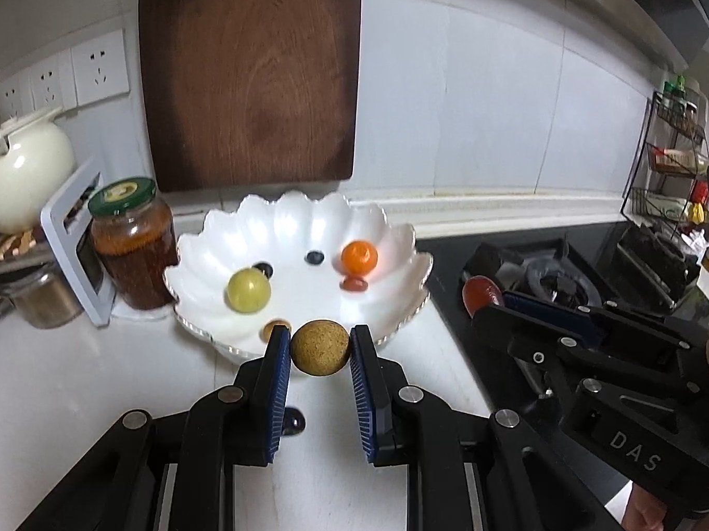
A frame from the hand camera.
Suppose the green grape at pixel (249, 290) stays put and the green-lidded jar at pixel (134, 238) gets nudged away from it. Seen from the camera, does the green-lidded jar slide right or left? Answer: left
If crop_x is updated from the green-lidded jar's center x to the green grape at pixel (249, 290)'s center x, does the crop move toward the right or left? Answer: right
